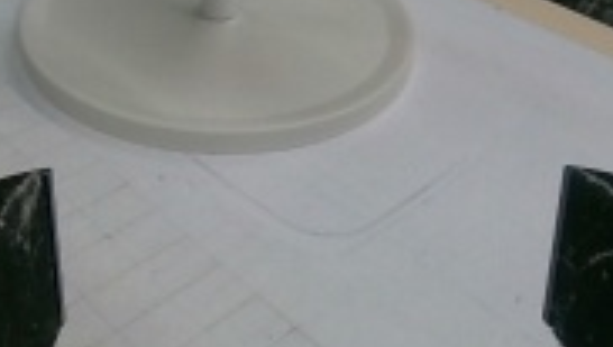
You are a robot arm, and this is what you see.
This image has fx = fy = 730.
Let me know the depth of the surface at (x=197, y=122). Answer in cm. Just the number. 32
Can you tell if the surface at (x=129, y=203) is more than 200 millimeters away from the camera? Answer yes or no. yes
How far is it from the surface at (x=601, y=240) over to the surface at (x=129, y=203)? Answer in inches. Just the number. 9
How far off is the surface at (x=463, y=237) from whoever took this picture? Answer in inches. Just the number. 12
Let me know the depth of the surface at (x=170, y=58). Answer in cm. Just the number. 35
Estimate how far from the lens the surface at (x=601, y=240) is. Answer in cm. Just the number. 9
